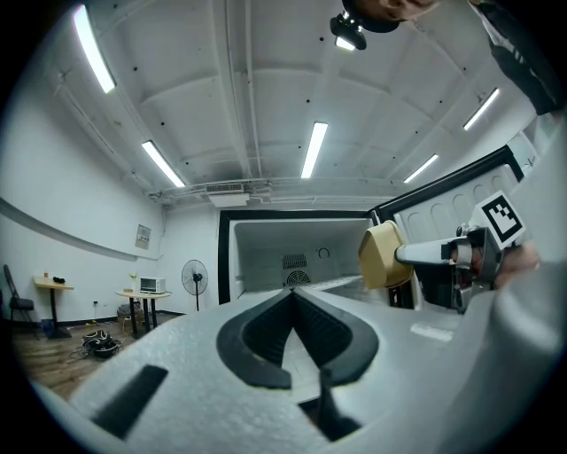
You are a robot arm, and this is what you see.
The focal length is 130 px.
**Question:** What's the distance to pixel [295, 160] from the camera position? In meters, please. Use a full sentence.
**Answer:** The scene depth at pixel [295, 160] is 3.1 meters.

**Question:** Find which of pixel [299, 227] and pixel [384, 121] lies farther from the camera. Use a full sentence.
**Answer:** Of pixel [299, 227] and pixel [384, 121], the more distant from the viewpoint is pixel [384, 121].

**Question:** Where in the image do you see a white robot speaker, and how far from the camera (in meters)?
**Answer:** The camera can't see the white robot speaker from here.

